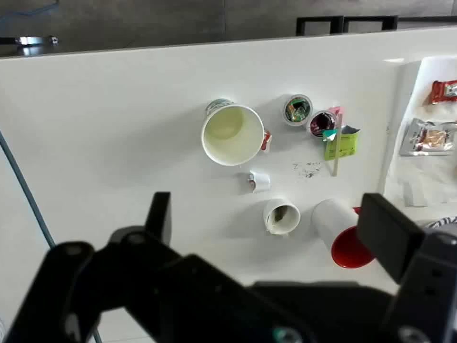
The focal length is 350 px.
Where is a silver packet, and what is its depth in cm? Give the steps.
Pixel: (429, 135)
Opposite edges: (432, 155), (433, 121)
Apparent span = √((433 - 432)² + (155 - 121)²) = 34 px
Actual span ≈ 6.2 cm
Distance = focal length · actual span / apparent span = 350 · 6.2 / 34 = 63.8 cm
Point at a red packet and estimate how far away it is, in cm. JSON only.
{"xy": [448, 91], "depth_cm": 59.1}
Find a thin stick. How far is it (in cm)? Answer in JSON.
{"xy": [340, 116], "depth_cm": 58.3}
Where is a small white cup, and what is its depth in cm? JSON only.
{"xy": [232, 135], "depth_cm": 57.2}
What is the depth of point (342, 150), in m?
0.617
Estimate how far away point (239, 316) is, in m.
0.074
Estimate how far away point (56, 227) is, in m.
0.637
